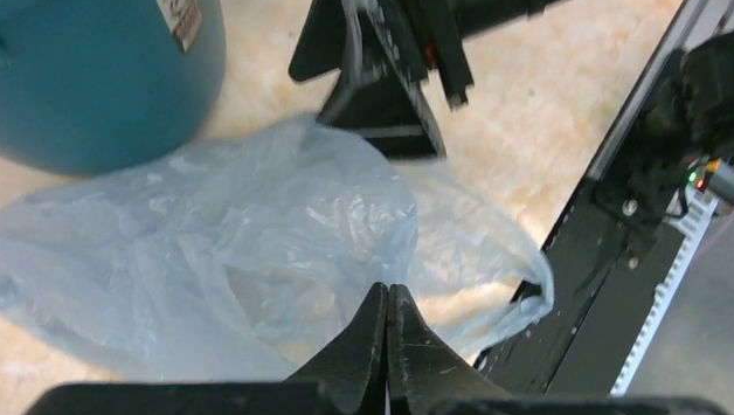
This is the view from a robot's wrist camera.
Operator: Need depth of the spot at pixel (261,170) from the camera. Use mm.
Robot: 402
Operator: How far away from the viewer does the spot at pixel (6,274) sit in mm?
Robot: 381
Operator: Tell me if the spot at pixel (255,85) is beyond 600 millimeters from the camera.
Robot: No
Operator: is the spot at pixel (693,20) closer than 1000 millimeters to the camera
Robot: Yes
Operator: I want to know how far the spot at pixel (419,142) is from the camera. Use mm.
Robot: 244
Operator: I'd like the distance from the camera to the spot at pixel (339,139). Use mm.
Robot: 253
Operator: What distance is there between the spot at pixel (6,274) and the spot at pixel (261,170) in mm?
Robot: 202
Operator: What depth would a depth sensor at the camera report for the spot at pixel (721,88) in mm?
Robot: 369
